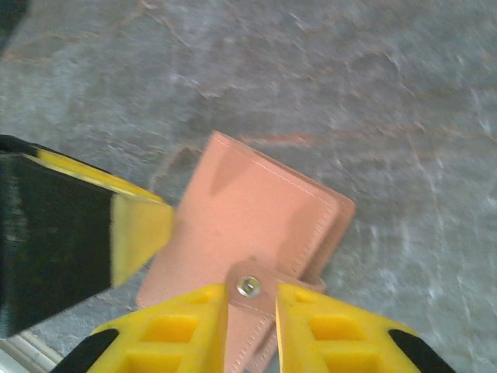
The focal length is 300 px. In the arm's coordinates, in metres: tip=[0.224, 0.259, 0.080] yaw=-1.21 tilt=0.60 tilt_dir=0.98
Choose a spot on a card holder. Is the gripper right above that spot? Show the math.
Card holder: pixel (258, 225)
Where the gripper would land: (288, 266)
Error right in the image ≈ -0.015 m
Error up in the image ≈ 0.016 m
Image right, in the arm's axes = (cos(yaw), sin(yaw)) = (cos(-1.21), sin(-1.21)) = (0.353, -0.936)
Image up, in the arm's axes = (-sin(yaw), cos(yaw)) = (0.936, 0.353)
Move = error right × image right + error up × image up = -0.015 × (0.353, -0.936) + 0.016 × (0.936, 0.353) = (0.010, 0.020) m
Target = tip + move = (0.224, 0.259) + (0.010, 0.020) = (0.234, 0.279) m
Distance to move = √(0.010² + 0.020²) = 0.022 m
Lined up (within 0.02 m)? 0.022 ≥ 0.02, so no
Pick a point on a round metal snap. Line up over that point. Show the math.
Round metal snap: pixel (249, 285)
Where the gripper would land: (288, 266)
Error right in the image ≈ -0.017 m
Error up in the image ≈ -0.010 m
Image right, in the arm's axes = (cos(yaw), sin(yaw)) = (cos(-1.21), sin(-1.21)) = (0.353, -0.936)
Image up, in the arm's axes = (-sin(yaw), cos(yaw)) = (0.936, 0.353)
Move = error right × image right + error up × image up = -0.017 × (0.353, -0.936) + (-0.010) × (0.936, 0.353) = (-0.015, 0.012) m
Target = tip + move = (0.224, 0.259) + (-0.015, 0.012) = (0.209, 0.271) m
Distance to move = √((-0.015)² + 0.012²) = 0.019 m
Already lined up (within 0.02 m)? 0.019 < 0.02, so yes
